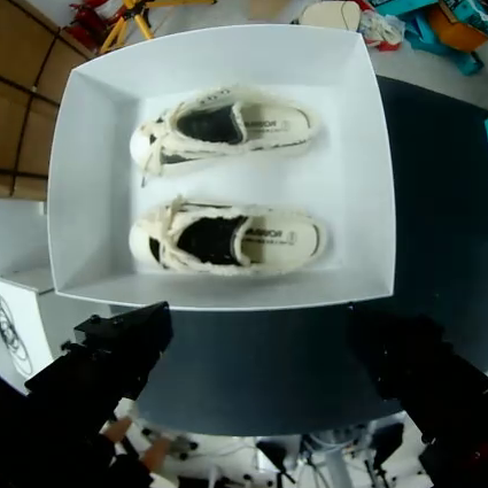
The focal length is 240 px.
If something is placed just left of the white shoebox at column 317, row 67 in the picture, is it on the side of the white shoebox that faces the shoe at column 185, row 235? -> Yes
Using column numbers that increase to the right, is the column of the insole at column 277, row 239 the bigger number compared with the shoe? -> Yes
